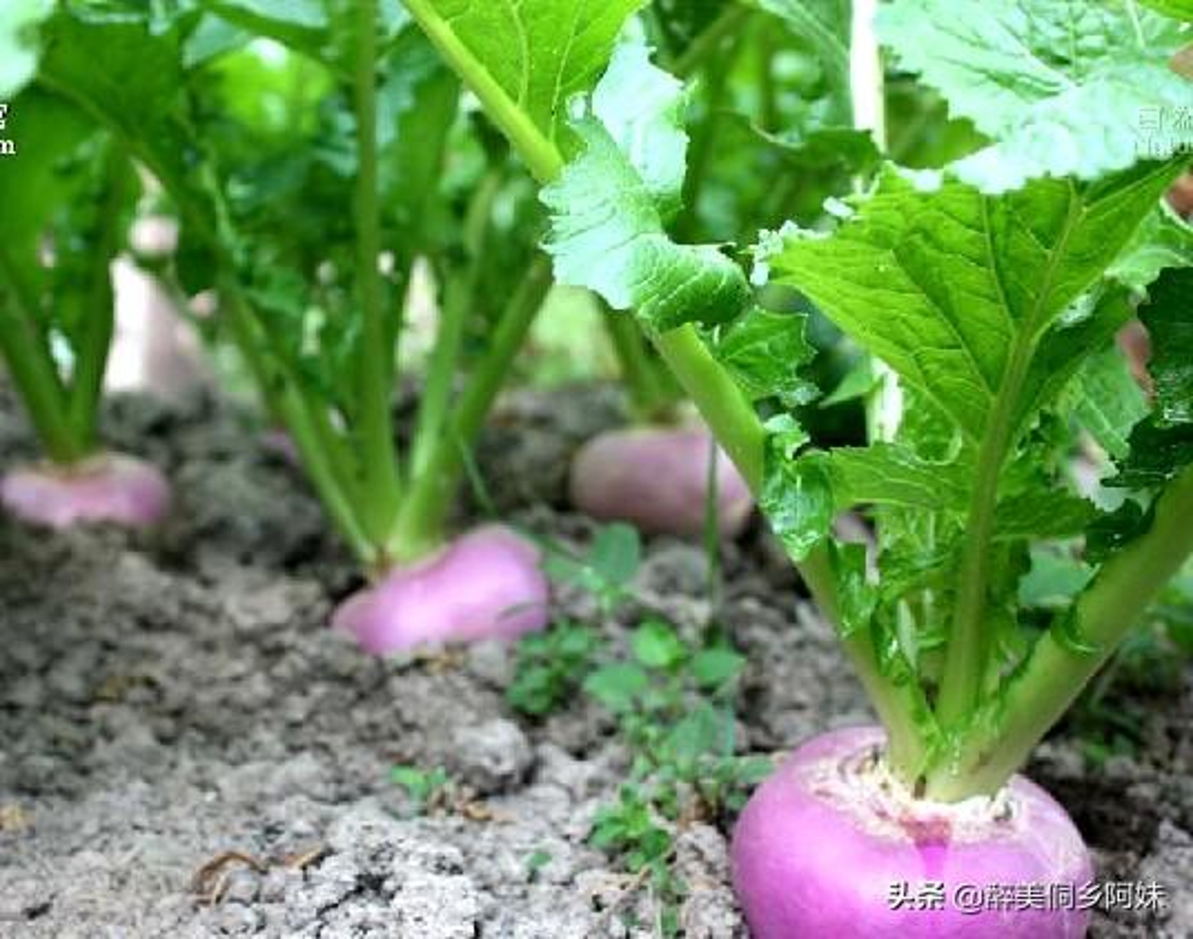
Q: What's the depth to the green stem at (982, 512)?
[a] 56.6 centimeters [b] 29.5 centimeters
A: [a]
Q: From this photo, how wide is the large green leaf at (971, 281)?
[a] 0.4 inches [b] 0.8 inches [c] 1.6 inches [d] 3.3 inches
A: [d]
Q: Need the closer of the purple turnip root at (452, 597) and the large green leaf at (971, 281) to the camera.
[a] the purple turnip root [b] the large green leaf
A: [b]
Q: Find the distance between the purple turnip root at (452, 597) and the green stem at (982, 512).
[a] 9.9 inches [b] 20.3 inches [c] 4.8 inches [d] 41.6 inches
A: [a]
